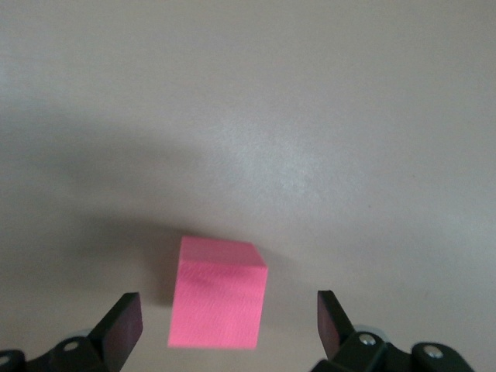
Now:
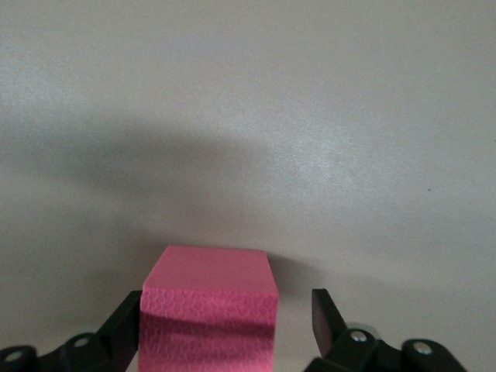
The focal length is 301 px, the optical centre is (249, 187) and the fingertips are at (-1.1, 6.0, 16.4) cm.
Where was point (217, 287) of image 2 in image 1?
[228, 263]
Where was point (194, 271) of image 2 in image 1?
[209, 253]
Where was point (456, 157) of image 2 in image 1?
[388, 185]
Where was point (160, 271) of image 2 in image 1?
[187, 251]
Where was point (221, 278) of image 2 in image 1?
[228, 258]
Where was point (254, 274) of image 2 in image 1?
[251, 258]
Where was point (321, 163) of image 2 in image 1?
[298, 183]
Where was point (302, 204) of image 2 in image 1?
[283, 211]
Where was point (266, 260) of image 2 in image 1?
[256, 250]
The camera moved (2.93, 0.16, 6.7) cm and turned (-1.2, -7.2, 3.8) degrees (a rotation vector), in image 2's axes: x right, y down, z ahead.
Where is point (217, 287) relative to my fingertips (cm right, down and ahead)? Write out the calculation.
Same point in image 1: (228, 263)
Lens distortion: small
Without the rotation = (228, 263) rotated by (1.2, 7.2, -3.8) degrees = (271, 256)
Shift in x = 271 - 217 = 54 px
Pixels from centre = 271 - 249 = 22 px
Depth = (focal length × move right - pixels from centre × move ahead) / shift = (301 × 2.93 - 22 × 6.7) / 54 = (881.93 - 147.4) / 54 = 734.53 / 54 = 13.6 cm
Right of the camera = (x - centre x) × depth / focal length = (217 - 249) × 13.6 / 301 = -1.4 cm
Down from the camera = (y - centre y) × depth / focal length = (287 - 187) × 13.6 / 301 = 4.5 cm
From the fingertips = (right, down, depth) - fingertips = (-1.4, 4.5, 13.6) - (-1.1, 6.0, 16.4) = (-0.3, -1.5, -2.8) cm
If I closed now, would that point be between the fingertips? maybe
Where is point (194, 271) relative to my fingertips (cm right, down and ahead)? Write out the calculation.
Same point in image 1: (209, 253)
Lens distortion: small
Without the rotation = (209, 253) rotated by (1.2, 7.2, -3.8) degrees = (251, 247)
Shift in x = 251 - 194 = 57 px
Pixels from centre = 251 - 249 = 2 px
Depth = (focal length × move right - pixels from centre × move ahead) / shift = (301 × 2.93 - 2 × 6.7) / 57 = (881.93 - 13.4) / 57 = 868.53 / 57 = 15.2 cm
Right of the camera = (x - centre x) × depth / focal length = (194 - 249) × 15.2 / 301 = -2.8 cm
Down from the camera = (y - centre y) × depth / focal length = (271 - 187) × 15.2 / 301 = 4.2 cm
From the fingertips = (right, down, depth) - fingertips = (-2.8, 4.2, 15.2) - (-1.1, 6.0, 16.4) = (-1.7, -1.8, -1.2) cm
If I closed now, would that point be between the fingertips? no
